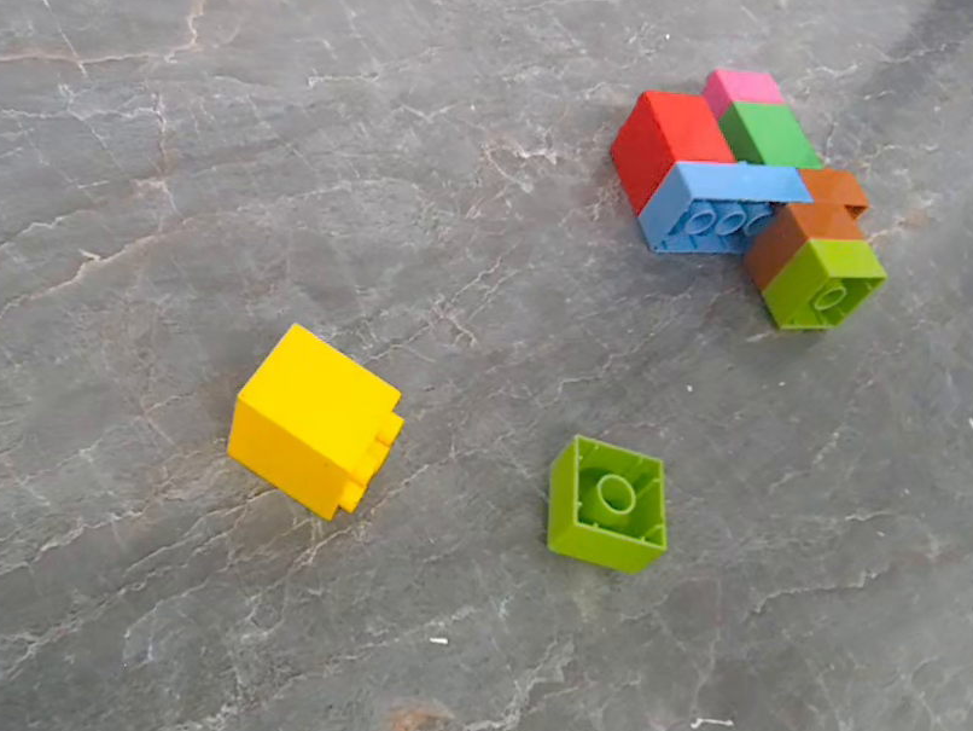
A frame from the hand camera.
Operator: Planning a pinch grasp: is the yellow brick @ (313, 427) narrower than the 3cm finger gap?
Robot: no
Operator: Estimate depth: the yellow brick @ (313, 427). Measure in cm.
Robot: 23.0
